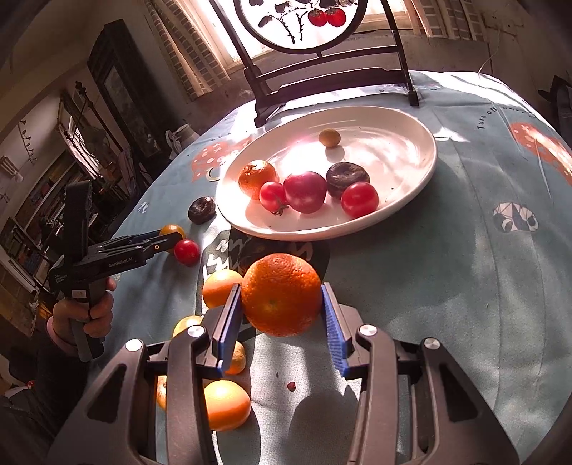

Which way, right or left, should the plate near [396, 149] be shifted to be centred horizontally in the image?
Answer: left
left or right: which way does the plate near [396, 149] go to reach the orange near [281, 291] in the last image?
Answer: left
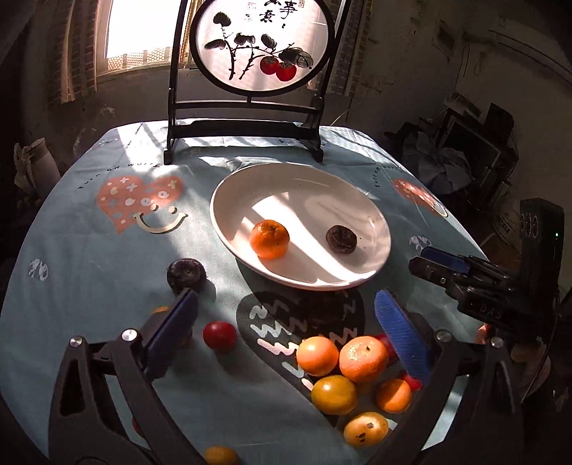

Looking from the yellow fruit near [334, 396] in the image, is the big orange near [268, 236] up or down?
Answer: up
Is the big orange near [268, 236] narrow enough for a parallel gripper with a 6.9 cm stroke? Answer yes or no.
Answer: Yes
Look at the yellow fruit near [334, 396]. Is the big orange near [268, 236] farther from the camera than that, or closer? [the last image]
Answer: farther
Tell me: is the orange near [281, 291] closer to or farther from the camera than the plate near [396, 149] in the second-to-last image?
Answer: closer
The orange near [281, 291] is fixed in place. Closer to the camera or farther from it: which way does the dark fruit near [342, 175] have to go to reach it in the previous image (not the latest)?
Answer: closer
